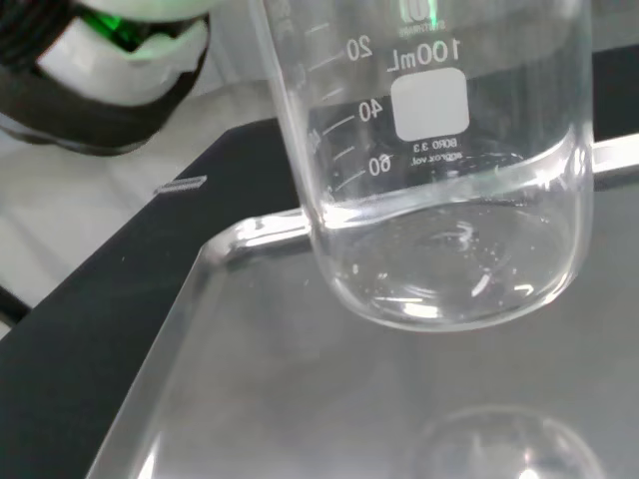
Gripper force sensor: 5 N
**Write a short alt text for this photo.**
A clear glass vessel with white markings is seen above a shiny metal tray on a dark surface.

**For this image, determine the depth of pixel (406, 432). Use mm. Reply in plain English.**
216 mm from the camera.

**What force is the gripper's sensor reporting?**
The gripper's force sensor is reporting 5 N.

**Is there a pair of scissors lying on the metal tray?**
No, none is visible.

**From the camera, how far is pixel (243, 111)? Use mm. Reply in plain English.**
The camera is 833 mm from pixel (243, 111).

**Is the pan near (240, 400) at less than 100 mm from the camera? Return a boolean.**
False

**Tell me: pixel (245, 78) or pixel (534, 318), which is nearer the camera? Reply in plain English.**
Pixel (534, 318), I think.

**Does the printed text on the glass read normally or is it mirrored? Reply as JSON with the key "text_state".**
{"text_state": "mirrored"}

